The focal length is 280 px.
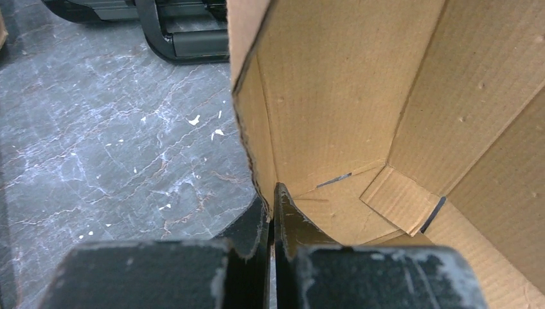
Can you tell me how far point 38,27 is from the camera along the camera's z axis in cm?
29.0

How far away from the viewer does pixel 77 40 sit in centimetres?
28.2

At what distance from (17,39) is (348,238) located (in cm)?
37.5

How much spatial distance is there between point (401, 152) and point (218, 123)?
154mm

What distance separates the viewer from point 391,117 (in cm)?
20.0

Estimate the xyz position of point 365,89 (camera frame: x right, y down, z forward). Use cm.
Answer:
(5.3, -4.0, 16.6)

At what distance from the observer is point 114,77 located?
10.37 inches

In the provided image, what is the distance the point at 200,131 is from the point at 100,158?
0.086 meters

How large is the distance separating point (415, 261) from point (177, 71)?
273 mm

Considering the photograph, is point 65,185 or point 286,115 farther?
point 65,185

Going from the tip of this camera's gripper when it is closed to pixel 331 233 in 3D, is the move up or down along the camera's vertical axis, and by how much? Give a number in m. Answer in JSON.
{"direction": "down", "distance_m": 0.039}

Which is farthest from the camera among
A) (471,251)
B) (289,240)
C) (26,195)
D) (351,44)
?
(26,195)

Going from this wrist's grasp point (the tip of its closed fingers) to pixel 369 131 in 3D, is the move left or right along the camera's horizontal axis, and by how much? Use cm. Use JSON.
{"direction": "right", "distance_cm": 7.0}

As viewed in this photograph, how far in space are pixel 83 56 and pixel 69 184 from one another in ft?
0.439

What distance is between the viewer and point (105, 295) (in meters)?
0.030

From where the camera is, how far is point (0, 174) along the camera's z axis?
0.229 metres

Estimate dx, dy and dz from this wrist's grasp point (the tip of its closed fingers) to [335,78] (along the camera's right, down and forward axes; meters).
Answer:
(0.034, -0.060, 0.000)

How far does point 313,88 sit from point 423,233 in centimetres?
13.9

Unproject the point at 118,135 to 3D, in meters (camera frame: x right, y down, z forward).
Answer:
(-0.138, -0.017, 0.241)

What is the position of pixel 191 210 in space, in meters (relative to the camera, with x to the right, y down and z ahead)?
(-0.066, 0.042, 0.215)

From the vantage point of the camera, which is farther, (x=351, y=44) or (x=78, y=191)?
(x=78, y=191)

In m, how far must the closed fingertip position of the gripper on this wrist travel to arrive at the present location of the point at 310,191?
0.078

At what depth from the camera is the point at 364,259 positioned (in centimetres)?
3.2

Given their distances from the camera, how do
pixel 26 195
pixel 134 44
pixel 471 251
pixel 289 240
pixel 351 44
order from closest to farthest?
1. pixel 289 240
2. pixel 351 44
3. pixel 471 251
4. pixel 26 195
5. pixel 134 44

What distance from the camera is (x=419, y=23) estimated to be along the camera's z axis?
143mm

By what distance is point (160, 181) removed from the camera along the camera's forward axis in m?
0.224

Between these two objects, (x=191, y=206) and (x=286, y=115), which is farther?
(x=191, y=206)
